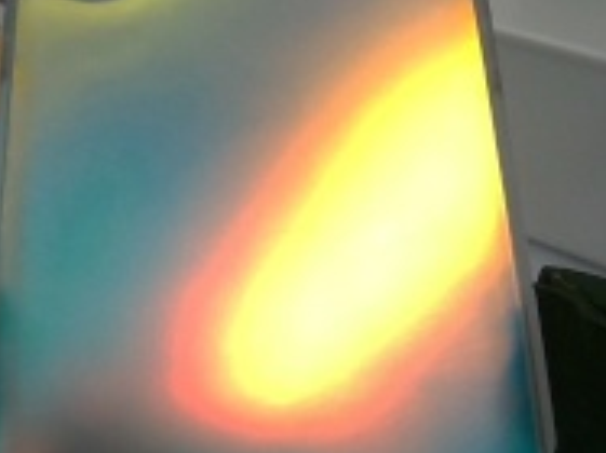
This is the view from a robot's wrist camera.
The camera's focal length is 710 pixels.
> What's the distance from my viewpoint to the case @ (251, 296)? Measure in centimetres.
The camera is separated from the case @ (251, 296) by 8.4 centimetres.
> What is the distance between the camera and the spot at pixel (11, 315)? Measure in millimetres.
Looking through the camera, the spot at pixel (11, 315) is about 80 millimetres away.
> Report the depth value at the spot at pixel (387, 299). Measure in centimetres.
The camera is separated from the spot at pixel (387, 299) by 8.6 centimetres.
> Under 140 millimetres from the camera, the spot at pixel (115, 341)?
Yes
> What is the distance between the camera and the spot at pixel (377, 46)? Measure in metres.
The spot at pixel (377, 46) sits 0.097 metres from the camera.
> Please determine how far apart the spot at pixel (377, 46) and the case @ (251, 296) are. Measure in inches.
The distance from the spot at pixel (377, 46) to the case @ (251, 296) is 1.5 inches.
